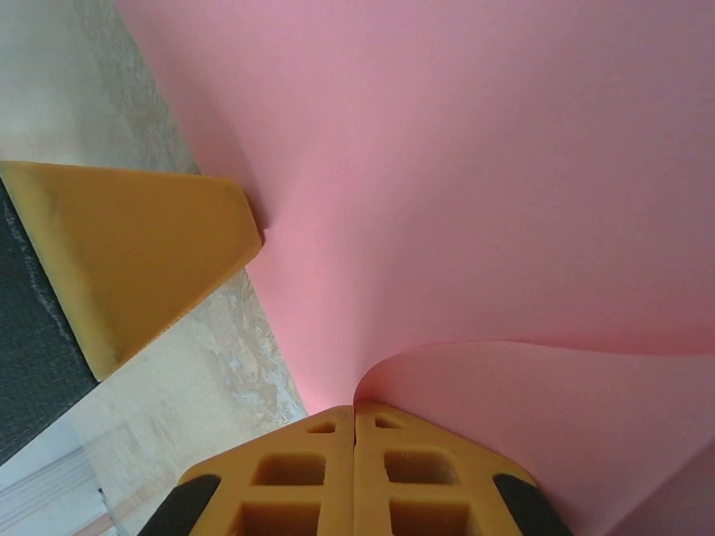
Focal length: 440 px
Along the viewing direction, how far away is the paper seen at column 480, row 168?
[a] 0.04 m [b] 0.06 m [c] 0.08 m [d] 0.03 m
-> b
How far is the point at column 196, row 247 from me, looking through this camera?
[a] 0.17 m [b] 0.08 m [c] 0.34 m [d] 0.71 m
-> b
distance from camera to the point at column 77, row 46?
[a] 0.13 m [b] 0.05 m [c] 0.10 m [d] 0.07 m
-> a
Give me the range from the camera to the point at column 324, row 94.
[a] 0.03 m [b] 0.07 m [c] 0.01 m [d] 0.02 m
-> b
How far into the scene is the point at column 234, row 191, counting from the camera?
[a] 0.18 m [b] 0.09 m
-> b
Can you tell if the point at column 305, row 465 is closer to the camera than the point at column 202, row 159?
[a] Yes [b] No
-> a
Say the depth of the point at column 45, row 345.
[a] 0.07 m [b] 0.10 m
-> a
